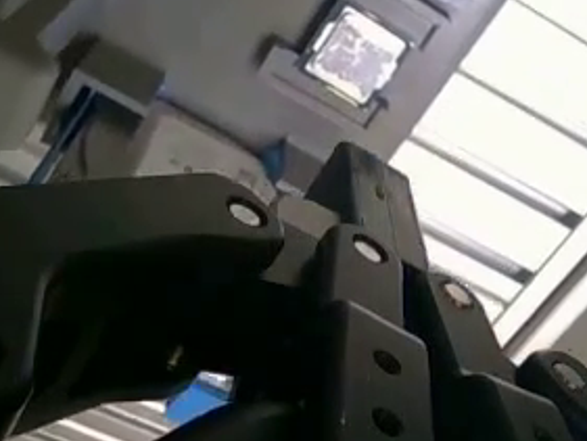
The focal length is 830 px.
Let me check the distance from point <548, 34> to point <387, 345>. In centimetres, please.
29.4 centimetres.
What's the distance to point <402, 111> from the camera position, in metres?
0.367 metres.
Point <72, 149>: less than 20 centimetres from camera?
No.
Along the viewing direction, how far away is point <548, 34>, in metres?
0.353 metres.
